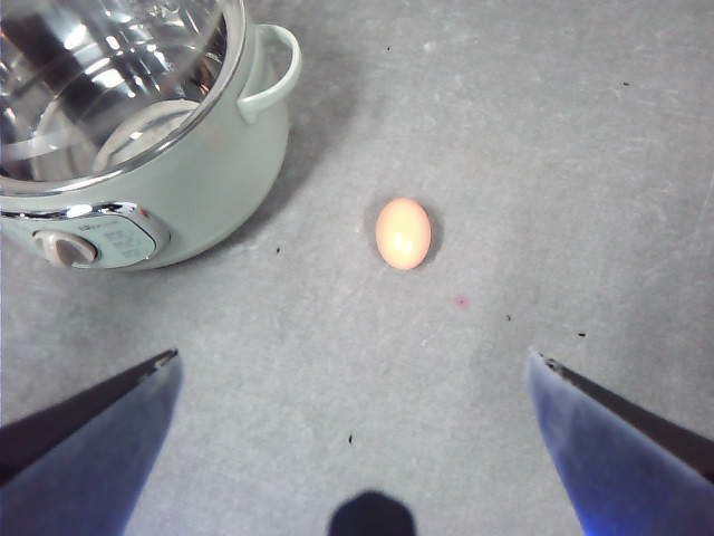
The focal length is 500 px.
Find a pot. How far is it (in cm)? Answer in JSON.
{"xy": [145, 111], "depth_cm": 46.0}
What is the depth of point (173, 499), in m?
0.353
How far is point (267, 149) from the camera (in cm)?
38.9
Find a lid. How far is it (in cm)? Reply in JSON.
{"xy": [107, 80], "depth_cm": 43.9}
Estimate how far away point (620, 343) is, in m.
0.364
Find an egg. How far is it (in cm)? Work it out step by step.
Position in the image: (403, 233)
Endpoints: (403, 198), (403, 269)
Size in the image = 269 − 198 = 71 px
Actual size ≈ 5.6 cm
Distance = focal length × actual size / size in the image = 500 × 5.6 / 71 = 39.4 cm
